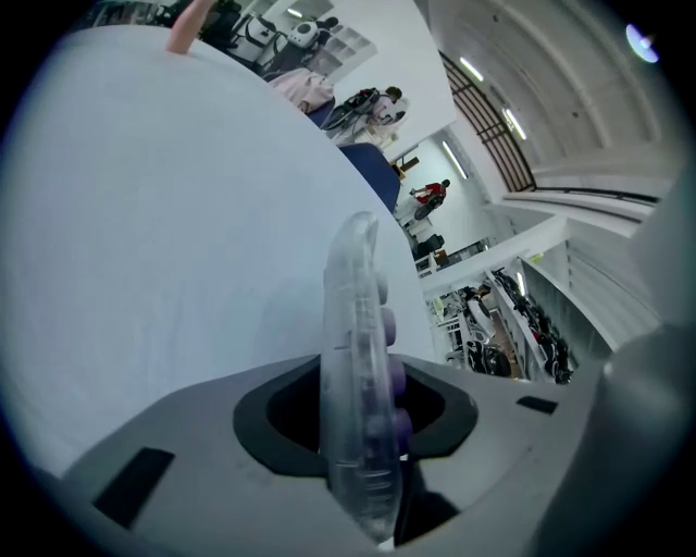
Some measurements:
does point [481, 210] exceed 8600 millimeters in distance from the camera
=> No
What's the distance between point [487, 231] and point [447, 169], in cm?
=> 214.4 centimeters
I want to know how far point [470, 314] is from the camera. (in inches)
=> 51.4 inches
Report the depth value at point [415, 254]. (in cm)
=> 440.5 centimeters
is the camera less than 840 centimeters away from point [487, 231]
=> Yes
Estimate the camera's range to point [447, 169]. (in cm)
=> 372.0 centimeters
